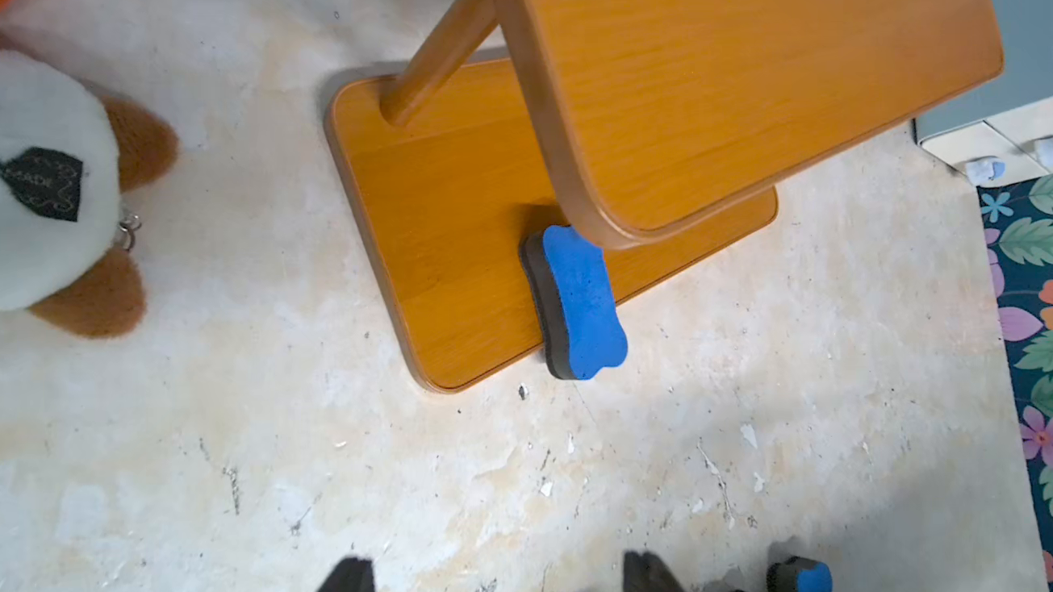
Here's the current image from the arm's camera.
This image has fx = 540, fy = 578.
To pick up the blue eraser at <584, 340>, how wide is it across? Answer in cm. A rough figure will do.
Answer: around 4 centimetres
